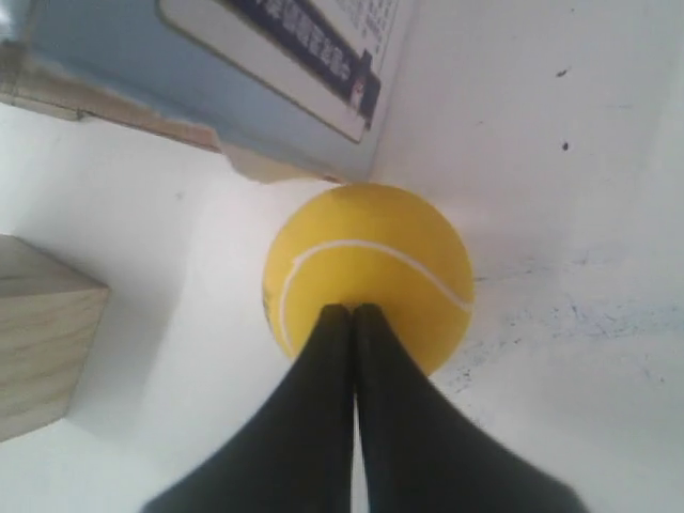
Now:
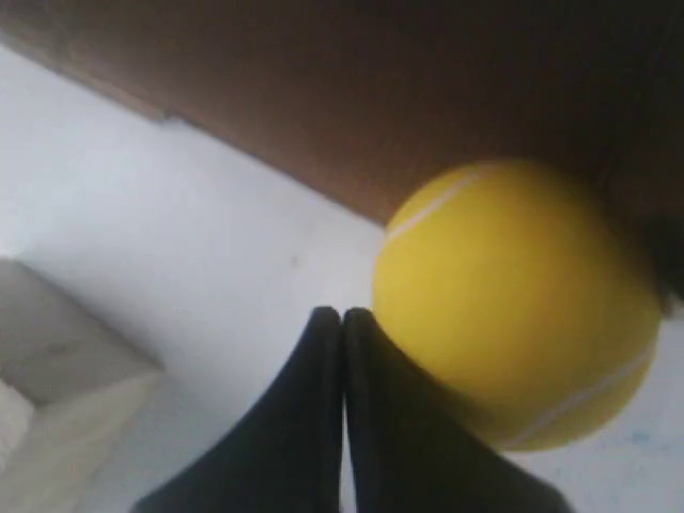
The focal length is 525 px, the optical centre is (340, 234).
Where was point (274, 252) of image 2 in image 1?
[172, 190]
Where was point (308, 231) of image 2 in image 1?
[193, 168]
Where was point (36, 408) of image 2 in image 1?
out of view
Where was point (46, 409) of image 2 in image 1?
out of view
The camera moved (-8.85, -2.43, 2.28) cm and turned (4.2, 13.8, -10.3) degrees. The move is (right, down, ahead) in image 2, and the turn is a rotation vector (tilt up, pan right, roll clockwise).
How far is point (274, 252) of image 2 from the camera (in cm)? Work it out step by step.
Same point in image 1: (172, 190)
Lens distortion: small
With the camera's turn undone = (172, 190) rotated by (-4.2, -13.8, 10.3) degrees = (29, 181)
Parallax in x = 29 − 274 = -245 px
Pixels from centre = 29 − 340 = -311 px
Depth = (focal length × move right − pixels from centre × move ahead) ÷ parallax = (525 × (-8.85) − (-311) × 2.28) ÷ (-245) = (-4646.25 − (-709.08)) ÷ (-245) = -3937.17 ÷ (-245) = 16.1 cm
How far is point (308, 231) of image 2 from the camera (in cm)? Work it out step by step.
Same point in image 1: (193, 168)
Lens distortion: small
With the camera's turn undone = (193, 168) rotated by (-4.2, -13.8, 10.3) degrees = (59, 163)
Parallax in x = 59 − 308 = -249 px
Pixels from centre = 59 − 340 = -281 px
Depth = (focal length × move right − pixels from centre × move ahead) ÷ parallax = (525 × (-8.85) − (-281) × 2.28) ÷ (-249) = (-4646.25 − (-640.68)) ÷ (-249) = -4005.57 ÷ (-249) = 16.1 cm
